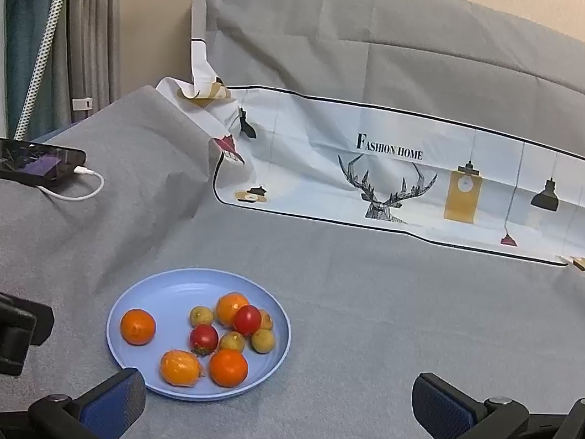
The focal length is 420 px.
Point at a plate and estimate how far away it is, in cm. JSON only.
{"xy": [171, 293], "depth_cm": 48.5}
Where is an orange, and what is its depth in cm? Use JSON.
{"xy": [229, 368], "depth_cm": 38.5}
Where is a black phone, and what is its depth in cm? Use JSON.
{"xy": [33, 164], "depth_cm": 38.7}
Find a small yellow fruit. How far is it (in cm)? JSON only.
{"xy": [262, 340], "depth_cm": 42.8}
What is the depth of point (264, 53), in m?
0.703
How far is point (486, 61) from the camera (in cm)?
60.1
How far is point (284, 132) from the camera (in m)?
0.746
